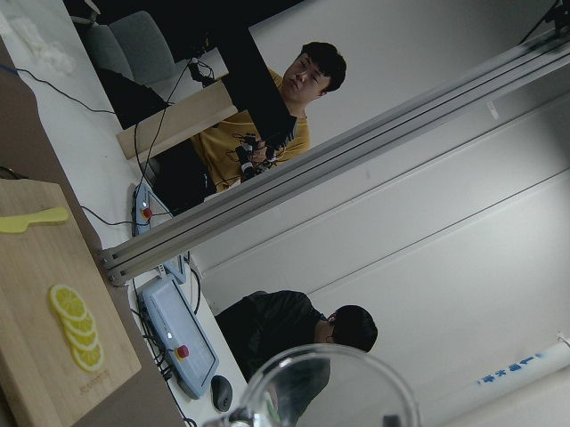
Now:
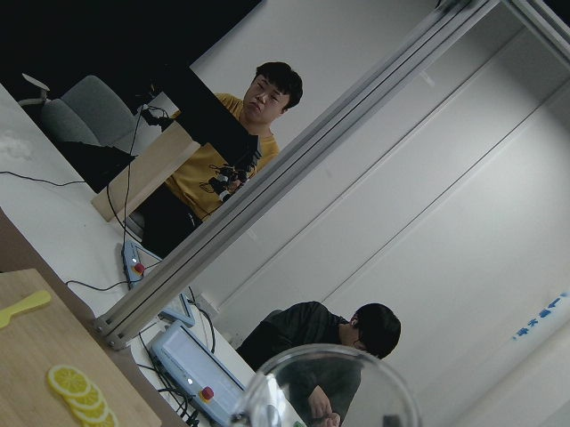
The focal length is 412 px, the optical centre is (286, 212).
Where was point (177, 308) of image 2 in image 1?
[173, 262]
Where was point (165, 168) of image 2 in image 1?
[197, 123]
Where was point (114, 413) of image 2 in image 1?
[102, 345]
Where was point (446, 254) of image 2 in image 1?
[437, 285]
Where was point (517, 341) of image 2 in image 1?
[481, 386]
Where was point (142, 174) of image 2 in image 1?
[173, 123]
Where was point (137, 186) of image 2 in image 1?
[166, 133]
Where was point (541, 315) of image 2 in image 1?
[511, 368]
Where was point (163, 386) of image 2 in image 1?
[144, 333]
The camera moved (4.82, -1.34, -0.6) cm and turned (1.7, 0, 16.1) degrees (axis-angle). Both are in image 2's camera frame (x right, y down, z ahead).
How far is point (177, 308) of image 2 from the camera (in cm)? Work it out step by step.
Match in image 1: (173, 262)
Lens distortion: small
With the camera's turn undone = (173, 262) rotated by (-1.7, 0, -16.1) degrees = (193, 304)
Shift in x = 193 - 177 = 16 px
Pixels from centre = 193 - 286 = -93 px
Depth = (focal length × move right - pixels from centre × move ahead) / shift = (412 × 4.82 - (-93) × (-0.6)) / 16 = (1985.84 - 55.8) / 16 = 1930.04 / 16 = 120.6 cm
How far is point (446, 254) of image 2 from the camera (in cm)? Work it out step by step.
Match in image 1: (437, 285)
Lens distortion: small
With the camera's turn undone = (437, 285) rotated by (-1.7, 0, -16.1) degrees = (454, 252)
Shift in x = 454 - 446 = 8 px, too small to triangulate
Depth ≈ 259.9 cm
